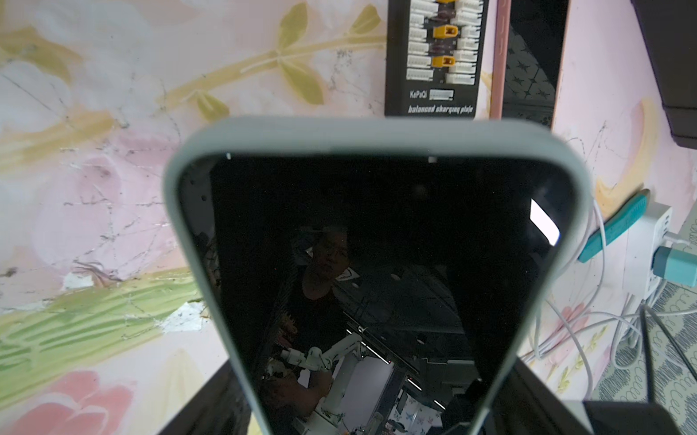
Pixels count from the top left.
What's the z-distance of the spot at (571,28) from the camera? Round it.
Roughly 24 centimeters
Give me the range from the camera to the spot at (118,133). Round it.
Roughly 15 centimeters
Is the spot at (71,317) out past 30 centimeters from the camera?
No
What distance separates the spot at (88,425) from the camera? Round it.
Roughly 19 centimeters
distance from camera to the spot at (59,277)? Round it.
Roughly 16 centimeters
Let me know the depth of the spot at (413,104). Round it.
Roughly 18 centimeters
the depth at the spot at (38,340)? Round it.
Roughly 16 centimeters
